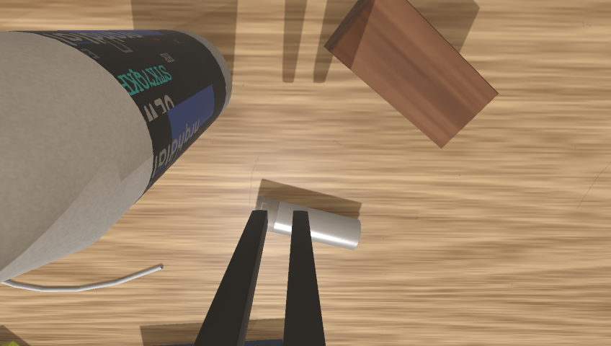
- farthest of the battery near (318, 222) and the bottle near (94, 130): battery
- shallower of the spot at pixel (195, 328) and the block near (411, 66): block near (411, 66)
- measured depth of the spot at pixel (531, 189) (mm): 203
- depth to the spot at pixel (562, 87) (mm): 174
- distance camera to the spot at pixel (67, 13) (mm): 157
